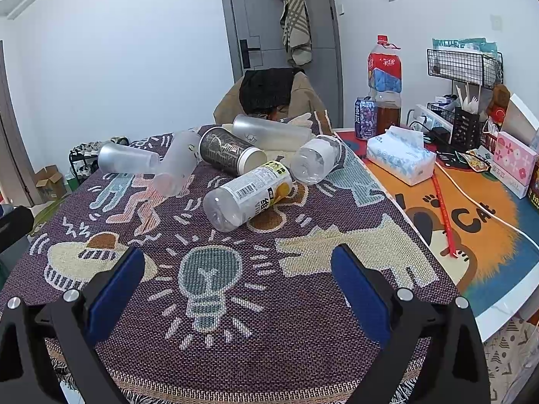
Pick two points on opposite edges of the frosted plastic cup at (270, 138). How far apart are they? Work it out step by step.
True size ≈ 7.0 cm
Edges: (269, 149), (274, 122)
Apparent size = √((274 − 269)² + (149 − 122)²) = 27 px
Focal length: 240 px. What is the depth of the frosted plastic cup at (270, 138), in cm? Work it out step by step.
Distance = focal length × true size / apparent size = 240 × 7.0 / 27 = 62.2 cm
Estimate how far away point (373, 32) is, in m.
1.04
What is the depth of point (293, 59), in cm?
157.2
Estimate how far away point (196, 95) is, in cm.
184.8
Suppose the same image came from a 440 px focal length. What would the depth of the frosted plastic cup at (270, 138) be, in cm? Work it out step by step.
Distance = focal length × true size / apparent size = 440 × 7.0 / 27 = 114.1 cm
